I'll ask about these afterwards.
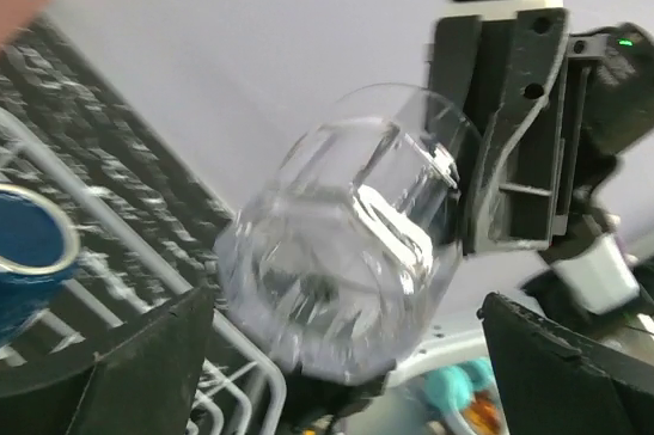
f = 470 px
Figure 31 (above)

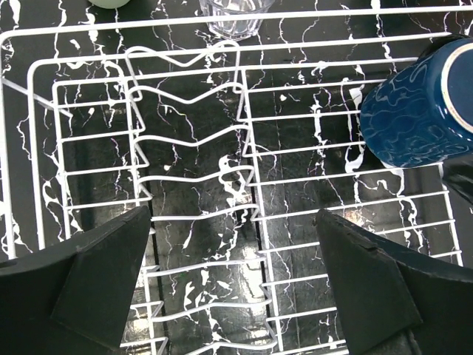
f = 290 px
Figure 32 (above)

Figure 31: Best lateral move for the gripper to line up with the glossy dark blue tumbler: left.
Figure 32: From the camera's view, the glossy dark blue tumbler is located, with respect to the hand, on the right.
